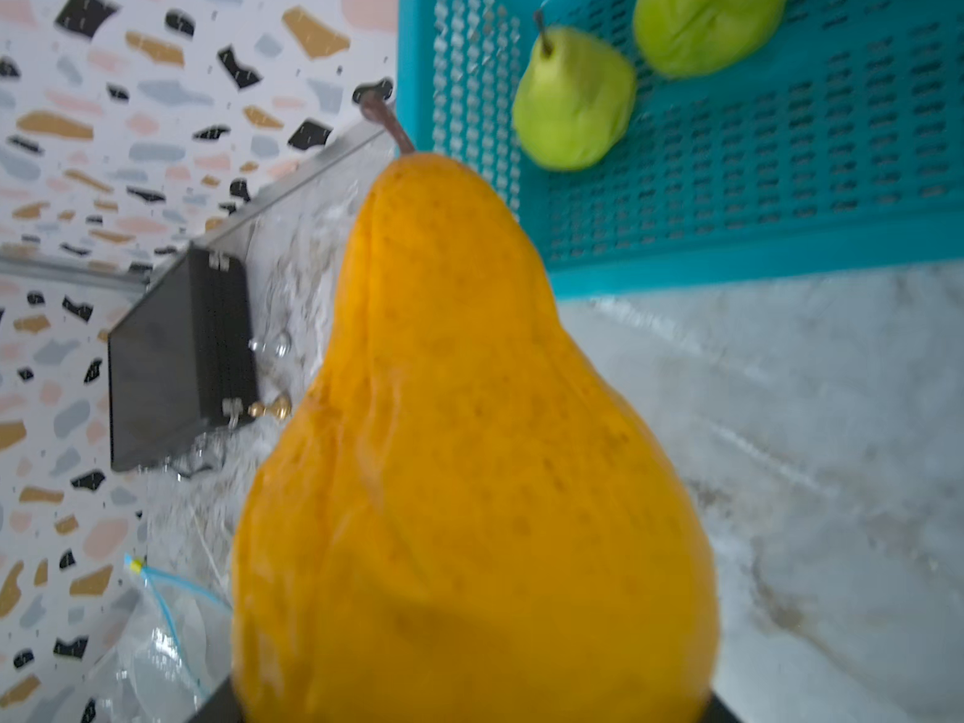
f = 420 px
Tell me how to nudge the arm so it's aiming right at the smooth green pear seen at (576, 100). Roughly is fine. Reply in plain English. 6 cm right and 10 cm up.
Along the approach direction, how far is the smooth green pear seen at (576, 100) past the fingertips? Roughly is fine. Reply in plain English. Estimated 19 cm.
